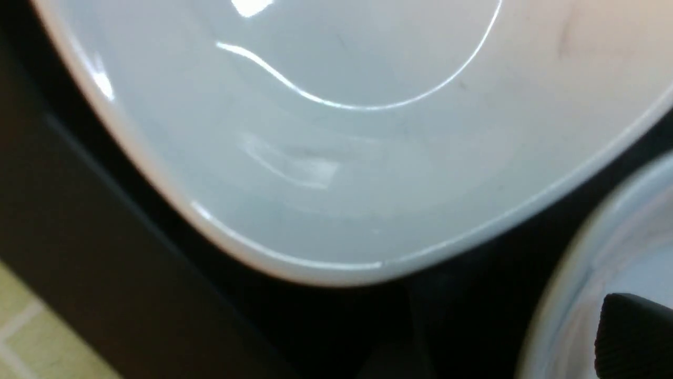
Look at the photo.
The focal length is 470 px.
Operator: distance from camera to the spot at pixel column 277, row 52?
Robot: 11.7 cm
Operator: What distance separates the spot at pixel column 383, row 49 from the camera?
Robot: 11.8 cm
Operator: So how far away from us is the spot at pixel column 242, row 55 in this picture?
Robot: 11.7 cm
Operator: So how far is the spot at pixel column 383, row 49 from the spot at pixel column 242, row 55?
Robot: 3.5 cm
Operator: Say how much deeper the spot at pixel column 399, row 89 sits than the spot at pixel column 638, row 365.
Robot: 2.5 cm
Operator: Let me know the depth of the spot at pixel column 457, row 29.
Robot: 11.9 cm
